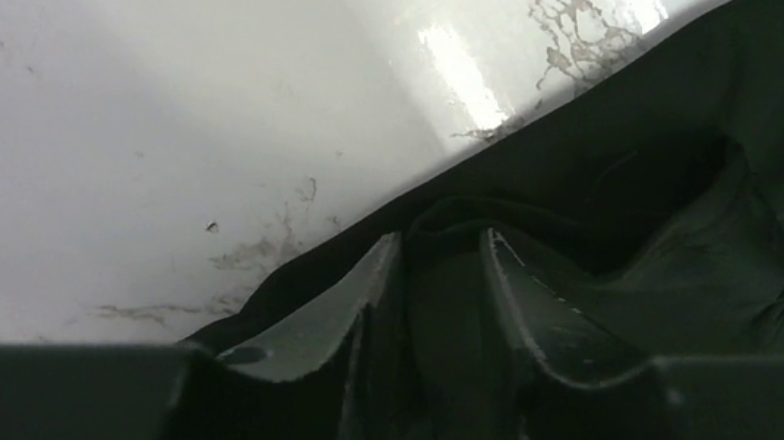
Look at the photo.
The lateral offset of the black cloth near (707, 202) from the gripper fingertips is 8.2cm right.
The remaining forward travel before the fingers are even with the black cloth near (707, 202) is 2.3cm.
